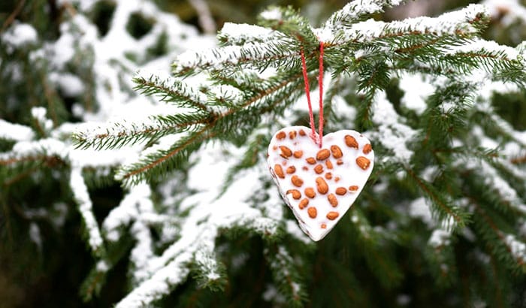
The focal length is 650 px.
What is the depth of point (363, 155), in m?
0.57
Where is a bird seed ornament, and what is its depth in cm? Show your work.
Position in the image: (319, 167)
Opposite edges: (321, 42), (322, 237)
Span in pixels = sqrt((322 - 321)^2 + (237 - 42)^2) = 195 px
Real span: about 17.0 cm
Distance from the camera = focal length * real span / span in pixels = 650 * 17.0 / 195 = 56.7 cm
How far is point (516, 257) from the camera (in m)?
0.72
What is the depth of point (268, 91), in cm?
62.2
